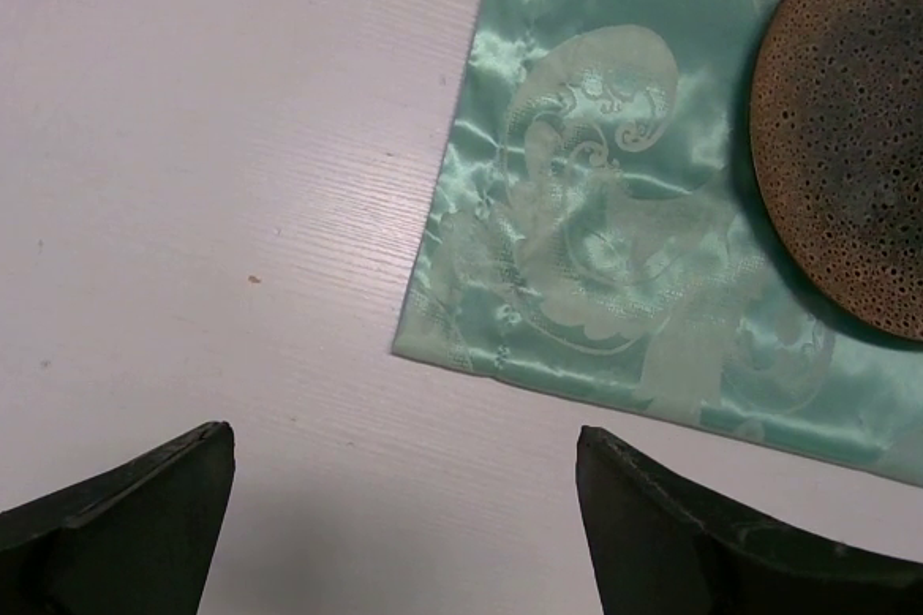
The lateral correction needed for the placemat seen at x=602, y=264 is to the right.
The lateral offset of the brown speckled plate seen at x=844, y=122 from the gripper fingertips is 0.25 metres to the right.
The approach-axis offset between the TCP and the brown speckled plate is 0.25 metres.
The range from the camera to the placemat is 0.35 metres.
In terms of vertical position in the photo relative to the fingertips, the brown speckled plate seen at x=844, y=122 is further up.
